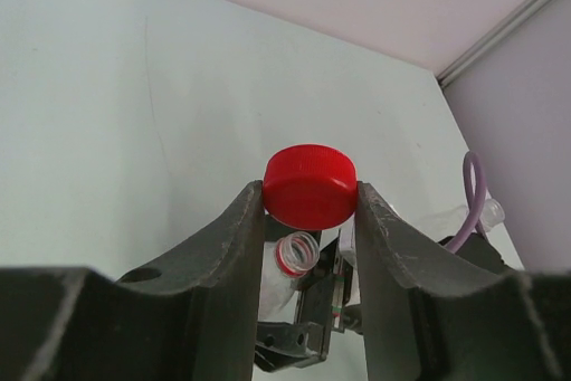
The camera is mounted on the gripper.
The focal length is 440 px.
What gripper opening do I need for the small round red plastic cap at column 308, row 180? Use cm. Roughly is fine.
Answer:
~3 centimetres.
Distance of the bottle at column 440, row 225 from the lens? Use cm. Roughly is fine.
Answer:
~47 centimetres.
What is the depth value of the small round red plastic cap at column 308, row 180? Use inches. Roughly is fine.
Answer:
~5 inches.
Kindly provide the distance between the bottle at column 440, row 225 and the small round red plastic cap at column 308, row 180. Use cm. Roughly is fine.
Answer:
~37 centimetres.
